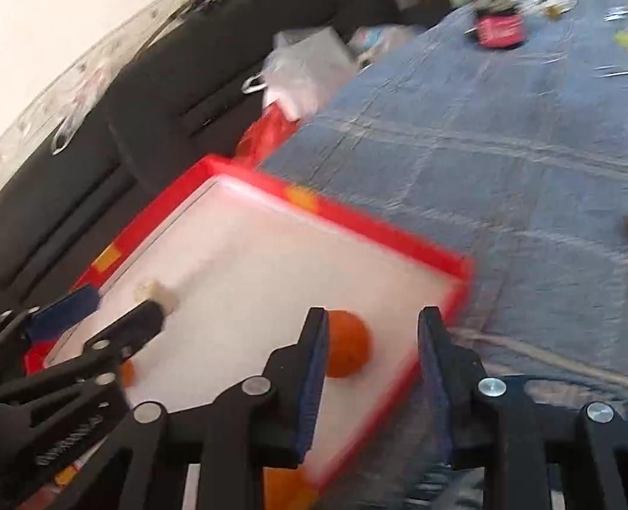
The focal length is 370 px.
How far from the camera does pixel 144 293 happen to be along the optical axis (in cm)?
22.9

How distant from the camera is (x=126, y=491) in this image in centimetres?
5.1

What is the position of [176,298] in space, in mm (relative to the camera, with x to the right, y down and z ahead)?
(-102, 33, 255)

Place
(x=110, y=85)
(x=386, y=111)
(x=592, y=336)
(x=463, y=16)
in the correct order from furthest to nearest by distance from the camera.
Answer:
1. (x=110, y=85)
2. (x=463, y=16)
3. (x=386, y=111)
4. (x=592, y=336)

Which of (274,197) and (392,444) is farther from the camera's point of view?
(274,197)

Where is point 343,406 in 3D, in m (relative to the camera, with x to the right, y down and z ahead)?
(0.012, 0.074, 0.168)

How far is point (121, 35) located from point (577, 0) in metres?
1.23

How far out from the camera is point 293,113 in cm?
74.3

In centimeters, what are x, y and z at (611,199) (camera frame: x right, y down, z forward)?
(18.2, -3.2, 16.8)

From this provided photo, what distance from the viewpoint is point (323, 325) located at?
11.1cm

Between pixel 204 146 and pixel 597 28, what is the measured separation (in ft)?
3.10

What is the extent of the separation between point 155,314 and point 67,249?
986 millimetres

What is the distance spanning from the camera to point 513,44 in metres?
0.31

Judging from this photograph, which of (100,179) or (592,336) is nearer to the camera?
(592,336)

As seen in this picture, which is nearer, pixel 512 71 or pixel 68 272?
pixel 512 71

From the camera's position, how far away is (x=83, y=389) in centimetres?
10.9

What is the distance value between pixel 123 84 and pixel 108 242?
439mm

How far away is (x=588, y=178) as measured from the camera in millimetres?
184

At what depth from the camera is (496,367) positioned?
0.15m

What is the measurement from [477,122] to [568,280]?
0.16m

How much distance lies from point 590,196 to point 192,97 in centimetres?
100.2

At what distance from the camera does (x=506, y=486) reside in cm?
4.7

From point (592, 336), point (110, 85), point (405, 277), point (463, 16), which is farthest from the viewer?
point (110, 85)
